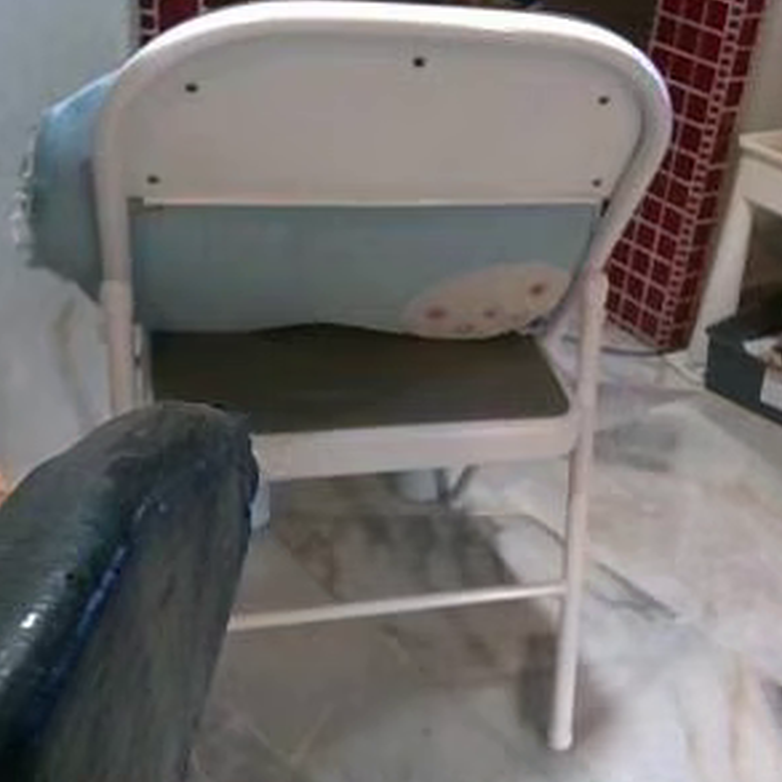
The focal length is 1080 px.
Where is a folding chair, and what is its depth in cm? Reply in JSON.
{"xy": [372, 260], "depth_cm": 92.1}
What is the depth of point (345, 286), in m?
0.947
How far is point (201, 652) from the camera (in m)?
0.085
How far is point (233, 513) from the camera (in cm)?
9.4
